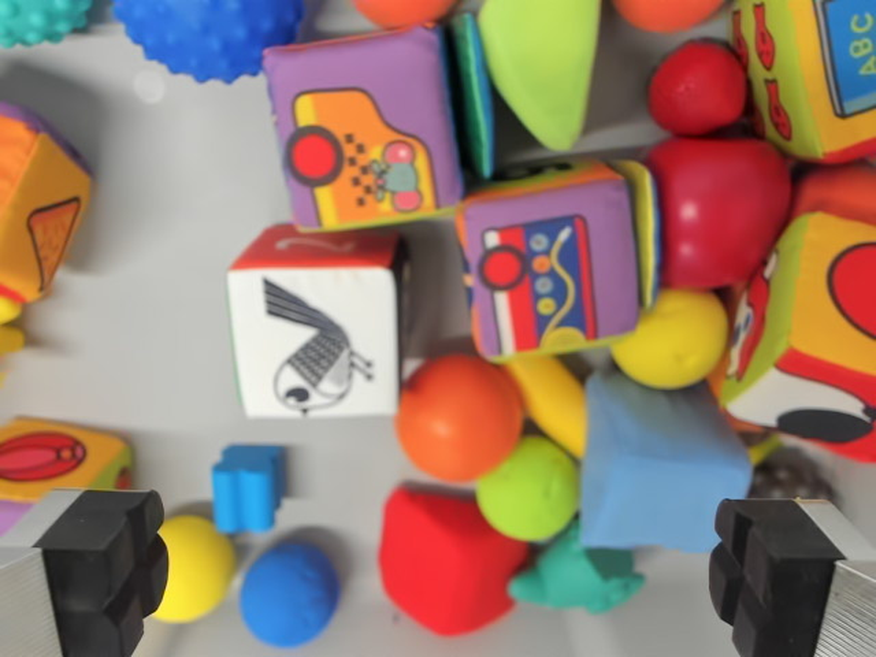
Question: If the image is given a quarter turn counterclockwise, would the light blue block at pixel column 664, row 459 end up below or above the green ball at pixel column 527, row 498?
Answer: above

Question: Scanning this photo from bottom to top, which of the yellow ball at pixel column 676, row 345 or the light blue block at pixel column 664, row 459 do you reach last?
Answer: the yellow ball

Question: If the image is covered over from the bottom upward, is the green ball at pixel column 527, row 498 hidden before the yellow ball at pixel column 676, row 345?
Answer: yes

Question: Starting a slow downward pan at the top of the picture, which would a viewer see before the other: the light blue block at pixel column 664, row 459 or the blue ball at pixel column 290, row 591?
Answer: the light blue block

